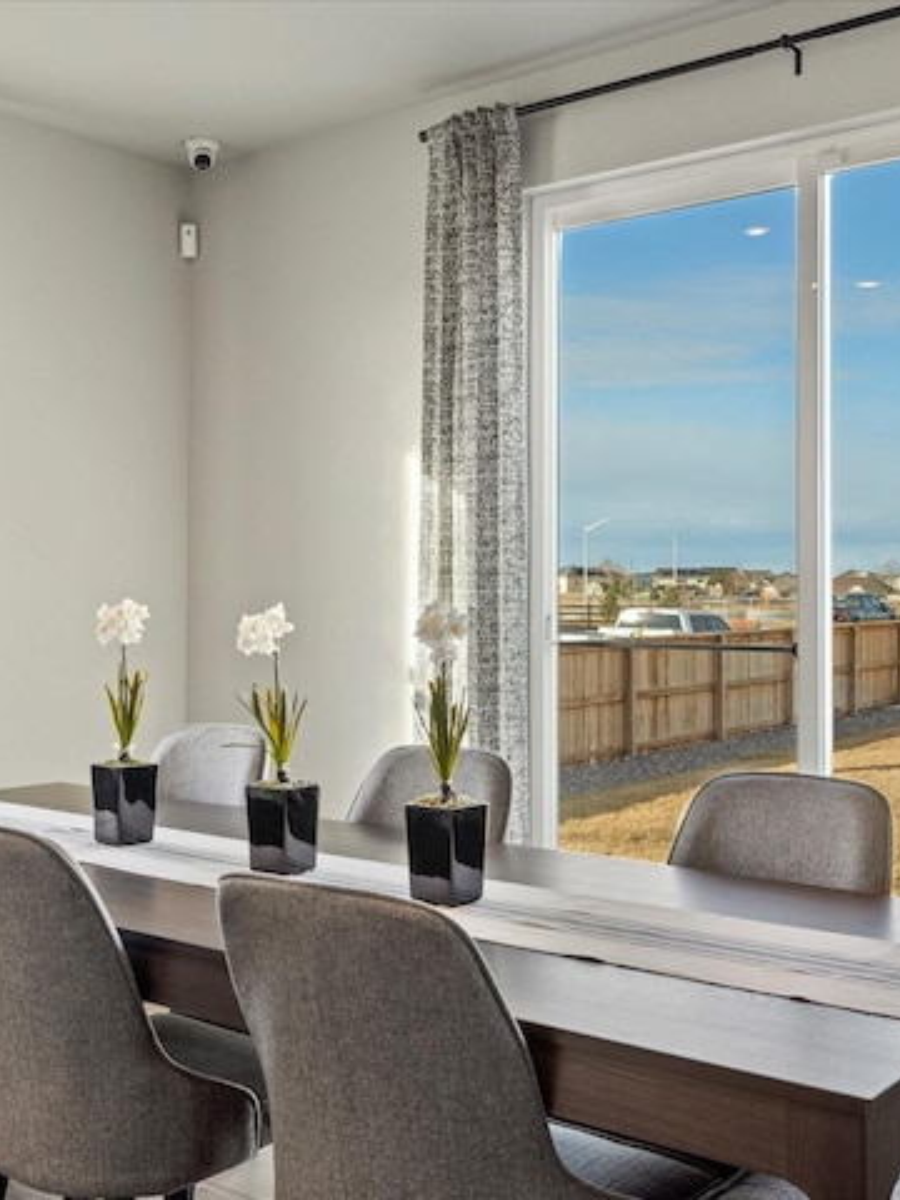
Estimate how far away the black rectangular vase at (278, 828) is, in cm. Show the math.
Endpoints: (282, 782), (282, 875)
Physical size ≈ 16.2 cm
Size in pixels = 875 - 782 = 93 px
Focal length ≈ 1390 px
Distance from the camera = focal length · physical size / size in pixels = 1390 · 16.2 / 93 = 242.1 cm
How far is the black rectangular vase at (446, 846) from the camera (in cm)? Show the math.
Endpoints: (446, 801), (446, 907)
Physical size ≈ 16.4 cm
Size in pixels = 907 - 801 = 106 px
Distance from the camera = focal length · physical size / size in pixels = 1390 · 16.4 / 106 = 215.1 cm
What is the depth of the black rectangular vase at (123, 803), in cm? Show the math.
Endpoints: (123, 760), (123, 846)
Physical size ≈ 16.8 cm
Size in pixels = 846 - 760 = 86 px
Distance from the camera = focal length · physical size / size in pixels = 1390 · 16.8 / 86 = 271.5 cm
